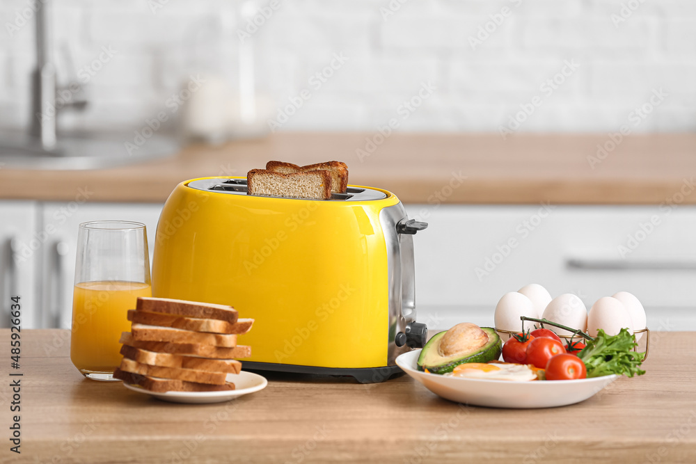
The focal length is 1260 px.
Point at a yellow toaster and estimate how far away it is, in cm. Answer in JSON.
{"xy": [298, 273], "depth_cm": 126.9}
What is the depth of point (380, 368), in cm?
128.9
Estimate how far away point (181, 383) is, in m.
1.192
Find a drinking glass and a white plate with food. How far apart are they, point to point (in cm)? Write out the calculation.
Drinking glass: pixel (106, 291), depth ≈ 126.9 cm
White plate with food: pixel (504, 387), depth ≈ 117.7 cm
Difference across the image ≈ 39.8 cm
Depth difference = 126.9 - 117.7 = 9.2 cm
Total distance = sqrt(difference across the image^2 + depth difference^2) = sqrt(39.8^2 + 9.2^2) = 40.8 cm
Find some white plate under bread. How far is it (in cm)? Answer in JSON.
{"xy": [204, 397], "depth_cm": 118.7}
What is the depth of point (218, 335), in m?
1.202
